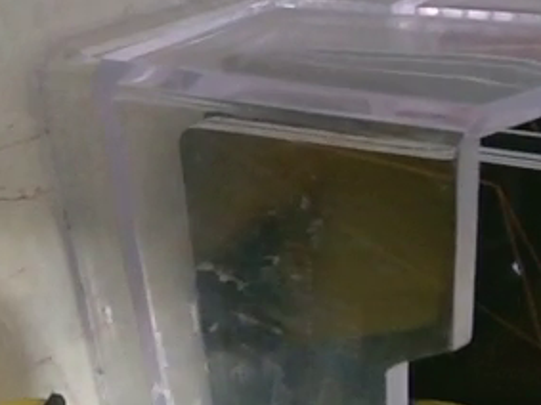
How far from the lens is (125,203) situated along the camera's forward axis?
9.6 cm

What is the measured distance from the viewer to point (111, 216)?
97mm

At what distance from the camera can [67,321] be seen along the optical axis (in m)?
0.10

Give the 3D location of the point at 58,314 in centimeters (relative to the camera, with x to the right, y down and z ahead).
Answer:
(-2.8, 1.4, 9.7)

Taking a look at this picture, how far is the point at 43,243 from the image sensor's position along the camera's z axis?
3.62 inches

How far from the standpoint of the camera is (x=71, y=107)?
8.8cm

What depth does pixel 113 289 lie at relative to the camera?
10.1cm

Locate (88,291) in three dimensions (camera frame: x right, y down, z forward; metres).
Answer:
(-0.024, 0.012, 0.099)

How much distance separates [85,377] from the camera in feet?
0.34

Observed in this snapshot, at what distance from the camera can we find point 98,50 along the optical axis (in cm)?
8.8

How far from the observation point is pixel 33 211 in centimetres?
8.9

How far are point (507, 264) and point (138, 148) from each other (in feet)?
0.14

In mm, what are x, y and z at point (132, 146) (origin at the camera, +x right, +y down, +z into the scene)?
(-17, -7, 90)
